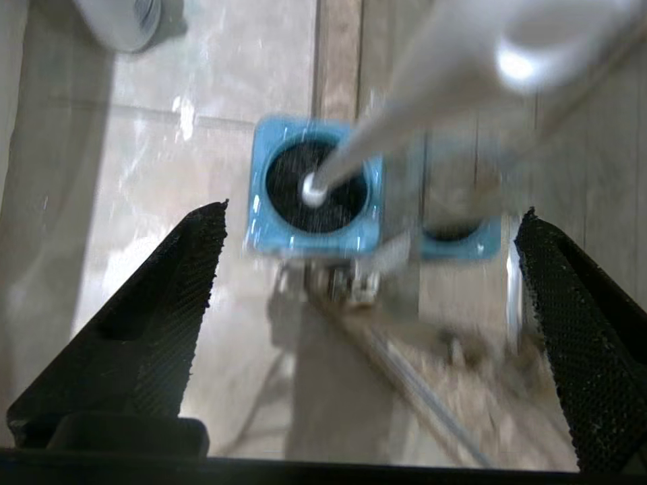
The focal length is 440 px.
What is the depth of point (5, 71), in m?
0.416
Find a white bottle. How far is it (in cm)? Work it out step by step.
Position in the image: (122, 21)
Endpoints: (88, 25), (157, 25)
Apparent size = 157 - 88 = 69 px
Actual size ≈ 6.6 cm
Depth = focal length × actual size / apparent size = 440 × 6.6 / 69 = 42.1 cm
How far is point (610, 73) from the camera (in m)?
0.603
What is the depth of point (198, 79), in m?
0.483
